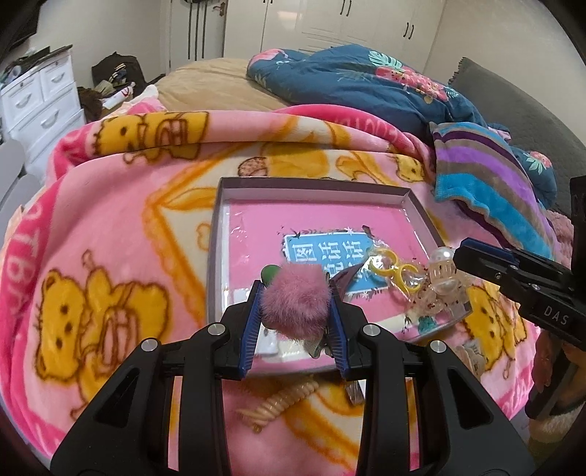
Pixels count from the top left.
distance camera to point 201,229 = 10.3 inches
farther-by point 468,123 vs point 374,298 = 6.0 inches
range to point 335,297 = 4.0 inches
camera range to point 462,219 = 14.5 inches
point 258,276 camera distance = 9.4 inches
